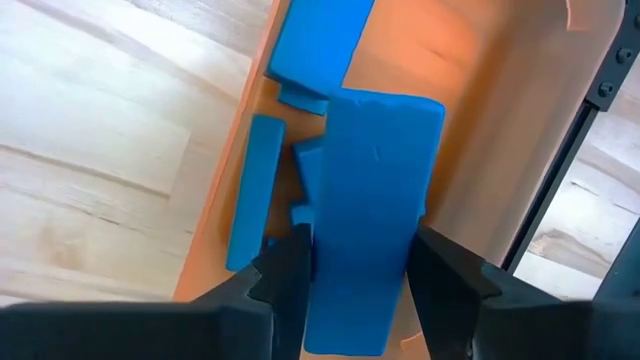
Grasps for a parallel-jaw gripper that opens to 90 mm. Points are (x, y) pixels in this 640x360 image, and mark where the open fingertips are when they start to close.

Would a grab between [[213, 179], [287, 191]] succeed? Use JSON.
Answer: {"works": true}

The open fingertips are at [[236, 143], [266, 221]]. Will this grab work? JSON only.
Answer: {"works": false, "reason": "too_narrow"}

